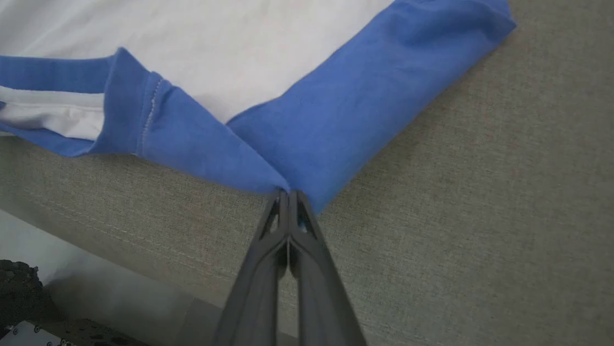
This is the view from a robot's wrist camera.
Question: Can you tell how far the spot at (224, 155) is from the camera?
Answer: About 12.3 cm from the camera.

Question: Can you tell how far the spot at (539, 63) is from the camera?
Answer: About 17.0 cm from the camera.

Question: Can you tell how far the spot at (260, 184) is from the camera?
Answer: About 11.8 cm from the camera.

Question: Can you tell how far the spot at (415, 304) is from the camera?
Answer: About 15.5 cm from the camera.

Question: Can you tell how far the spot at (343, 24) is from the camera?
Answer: About 17.2 cm from the camera.

